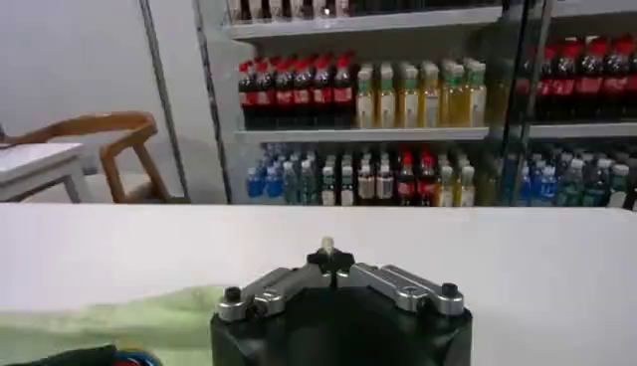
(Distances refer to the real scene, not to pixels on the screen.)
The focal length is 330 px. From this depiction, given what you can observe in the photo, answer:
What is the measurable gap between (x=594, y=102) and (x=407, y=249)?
108.1cm

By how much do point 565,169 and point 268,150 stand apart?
1.124 m

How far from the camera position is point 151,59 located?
1.772 m

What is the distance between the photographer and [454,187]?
3.949 ft

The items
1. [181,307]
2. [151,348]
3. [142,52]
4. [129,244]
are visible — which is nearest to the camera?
[151,348]

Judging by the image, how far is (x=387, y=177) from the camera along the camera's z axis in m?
1.203

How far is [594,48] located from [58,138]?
2239 mm

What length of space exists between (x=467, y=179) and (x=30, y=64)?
246.0 centimetres

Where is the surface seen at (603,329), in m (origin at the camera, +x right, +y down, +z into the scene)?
(0.226, 0.112, 0.262)

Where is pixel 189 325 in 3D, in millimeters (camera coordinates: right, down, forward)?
(-117, 120, 289)

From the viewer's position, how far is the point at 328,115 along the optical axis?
1196 millimetres

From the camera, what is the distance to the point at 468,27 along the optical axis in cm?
128.5

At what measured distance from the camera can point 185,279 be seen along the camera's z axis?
34.8 cm

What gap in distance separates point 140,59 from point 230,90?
1.774 feet

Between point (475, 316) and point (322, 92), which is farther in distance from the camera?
point (322, 92)

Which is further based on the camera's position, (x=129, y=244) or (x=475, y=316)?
(x=129, y=244)

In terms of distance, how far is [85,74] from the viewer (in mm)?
1884

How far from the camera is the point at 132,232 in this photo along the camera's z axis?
0.448m

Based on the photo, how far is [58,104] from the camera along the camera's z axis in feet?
6.564

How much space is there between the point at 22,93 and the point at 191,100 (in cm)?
114.4

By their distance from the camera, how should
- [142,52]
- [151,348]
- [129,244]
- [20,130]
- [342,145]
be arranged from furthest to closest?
[20,130] > [142,52] > [342,145] > [129,244] > [151,348]

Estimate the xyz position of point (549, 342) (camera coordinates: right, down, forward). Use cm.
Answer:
(17.7, 11.9, 25.3)

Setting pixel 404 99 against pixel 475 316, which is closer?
pixel 475 316
